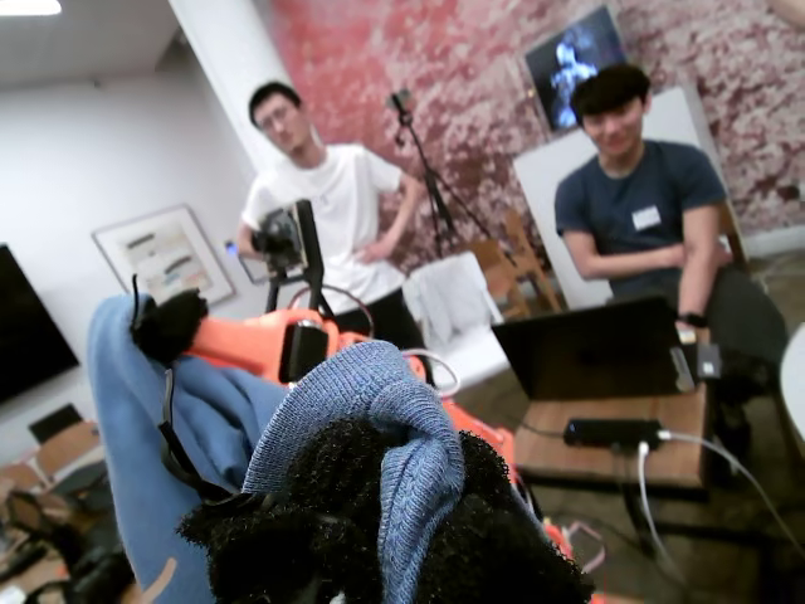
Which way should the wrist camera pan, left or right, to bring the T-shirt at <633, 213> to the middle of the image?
right
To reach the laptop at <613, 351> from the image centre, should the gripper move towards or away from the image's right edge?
towards
